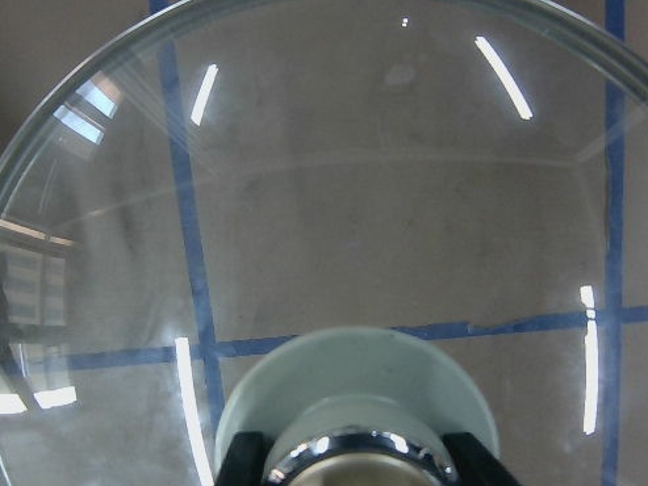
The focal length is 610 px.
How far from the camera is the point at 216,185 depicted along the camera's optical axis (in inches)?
12.01

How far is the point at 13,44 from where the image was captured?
12.50 inches

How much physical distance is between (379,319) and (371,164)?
93 mm

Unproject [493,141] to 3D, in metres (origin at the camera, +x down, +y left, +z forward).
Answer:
(-0.051, -0.085, 0.307)

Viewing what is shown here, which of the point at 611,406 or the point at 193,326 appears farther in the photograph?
the point at 611,406

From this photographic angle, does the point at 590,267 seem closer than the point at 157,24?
No

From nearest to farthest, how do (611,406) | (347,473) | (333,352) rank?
1. (347,473)
2. (333,352)
3. (611,406)

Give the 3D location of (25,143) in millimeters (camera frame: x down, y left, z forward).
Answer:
(-29, 88, 178)

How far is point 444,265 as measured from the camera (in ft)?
1.131

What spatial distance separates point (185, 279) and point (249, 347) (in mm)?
53

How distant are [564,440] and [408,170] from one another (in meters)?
0.201

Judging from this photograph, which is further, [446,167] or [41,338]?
[446,167]

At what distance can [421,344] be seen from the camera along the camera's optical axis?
0.150 metres

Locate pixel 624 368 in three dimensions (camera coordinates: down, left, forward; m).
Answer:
(0.075, -0.179, 0.366)

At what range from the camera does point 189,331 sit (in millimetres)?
330

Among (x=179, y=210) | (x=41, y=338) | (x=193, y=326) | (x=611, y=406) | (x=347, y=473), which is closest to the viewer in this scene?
(x=347, y=473)

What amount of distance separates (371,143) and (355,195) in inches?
1.18

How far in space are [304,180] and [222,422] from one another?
7.16 inches

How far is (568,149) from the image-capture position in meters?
0.309

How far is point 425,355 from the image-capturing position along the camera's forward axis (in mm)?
149

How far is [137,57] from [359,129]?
0.141 meters

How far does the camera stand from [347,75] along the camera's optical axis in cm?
28.0

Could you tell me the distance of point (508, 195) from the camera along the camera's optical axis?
329 mm
